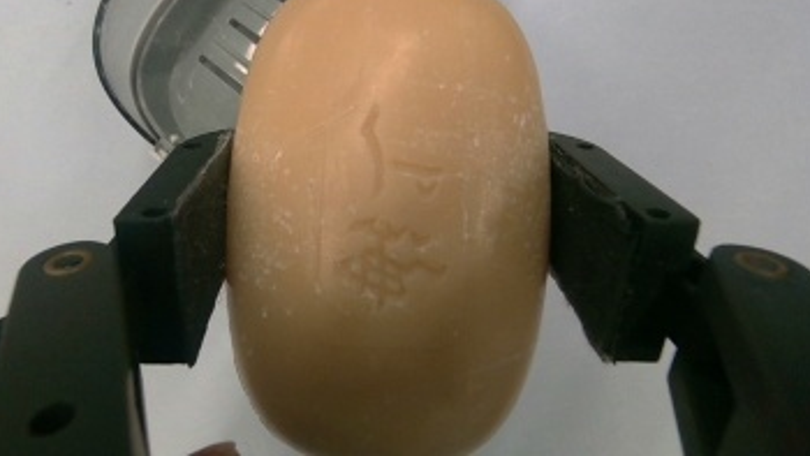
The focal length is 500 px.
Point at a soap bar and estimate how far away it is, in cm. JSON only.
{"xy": [387, 262], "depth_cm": 8.0}
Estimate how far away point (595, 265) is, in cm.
8.3
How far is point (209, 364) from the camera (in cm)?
19.0
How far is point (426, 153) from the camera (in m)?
0.08
